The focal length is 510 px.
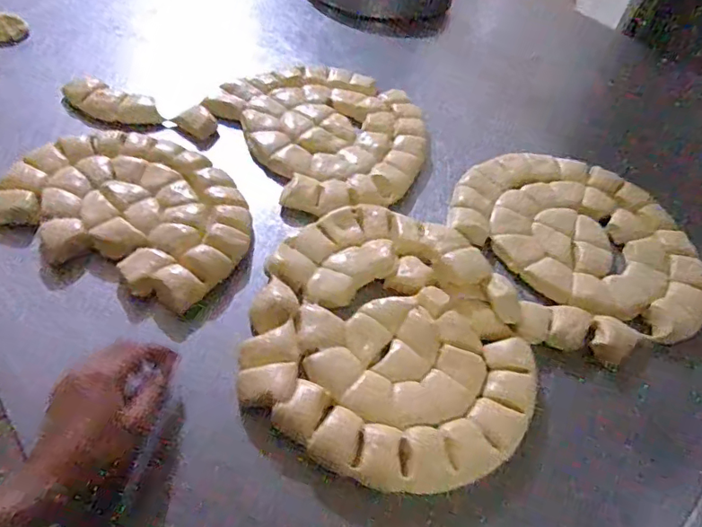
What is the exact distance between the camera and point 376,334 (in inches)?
19.49

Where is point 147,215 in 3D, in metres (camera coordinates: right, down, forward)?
(-0.217, -0.052, 0.546)

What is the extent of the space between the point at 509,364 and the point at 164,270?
0.347 meters

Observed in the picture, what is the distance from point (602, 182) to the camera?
2.217ft

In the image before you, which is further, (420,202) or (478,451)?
(420,202)

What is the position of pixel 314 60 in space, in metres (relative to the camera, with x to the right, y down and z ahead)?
(-0.062, -0.345, 0.866)

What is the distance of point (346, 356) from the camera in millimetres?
475

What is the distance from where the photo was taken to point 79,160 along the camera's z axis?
0.585 metres

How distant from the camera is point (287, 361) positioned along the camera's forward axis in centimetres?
46.6

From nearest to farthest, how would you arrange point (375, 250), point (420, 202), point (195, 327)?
1. point (195, 327)
2. point (375, 250)
3. point (420, 202)

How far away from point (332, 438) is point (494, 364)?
0.562 feet

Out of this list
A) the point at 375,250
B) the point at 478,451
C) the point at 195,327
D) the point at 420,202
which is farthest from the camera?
the point at 420,202

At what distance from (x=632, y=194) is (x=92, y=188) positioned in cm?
66.5

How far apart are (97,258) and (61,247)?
0.129 ft

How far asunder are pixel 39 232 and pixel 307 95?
39.0cm

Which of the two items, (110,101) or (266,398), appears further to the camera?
(110,101)

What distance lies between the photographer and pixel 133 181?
0.577m

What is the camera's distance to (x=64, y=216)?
1.754ft

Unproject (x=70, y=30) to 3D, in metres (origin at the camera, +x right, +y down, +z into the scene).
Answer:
(-0.499, -0.415, 0.907)

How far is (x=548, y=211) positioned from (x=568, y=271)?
3.70 inches

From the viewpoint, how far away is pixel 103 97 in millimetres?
673

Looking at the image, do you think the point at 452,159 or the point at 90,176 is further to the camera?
the point at 452,159

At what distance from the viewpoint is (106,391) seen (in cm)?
36.8
